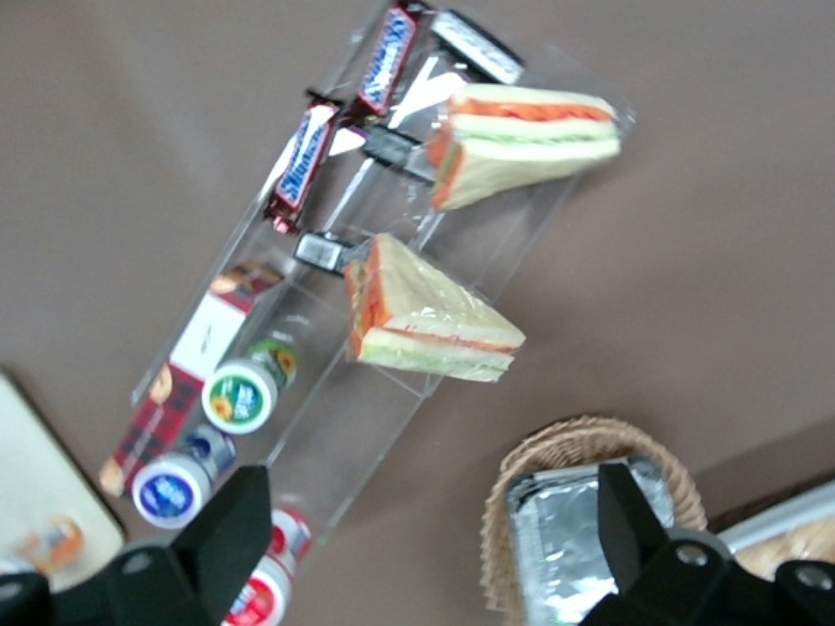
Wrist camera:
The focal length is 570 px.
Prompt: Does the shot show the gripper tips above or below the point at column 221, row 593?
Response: above

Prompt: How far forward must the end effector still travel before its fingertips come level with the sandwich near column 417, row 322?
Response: 0.206 m

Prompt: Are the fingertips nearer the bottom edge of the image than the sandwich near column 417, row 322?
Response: yes

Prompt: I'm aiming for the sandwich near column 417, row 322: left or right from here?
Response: left

